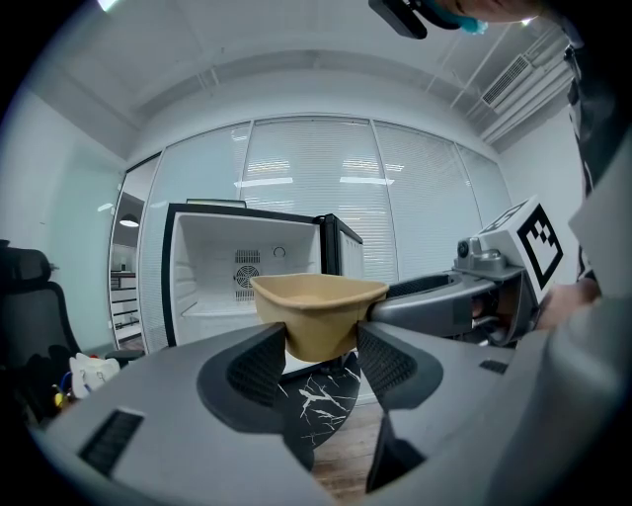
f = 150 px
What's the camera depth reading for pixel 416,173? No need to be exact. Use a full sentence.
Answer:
In camera coordinates, pixel 416,173 has a depth of 105cm.
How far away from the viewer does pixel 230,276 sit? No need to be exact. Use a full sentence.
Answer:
The camera's distance to pixel 230,276 comes out to 48cm.
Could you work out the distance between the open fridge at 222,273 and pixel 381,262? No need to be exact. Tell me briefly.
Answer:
Straight-line distance, the open fridge at 222,273 to pixel 381,262: 90cm.
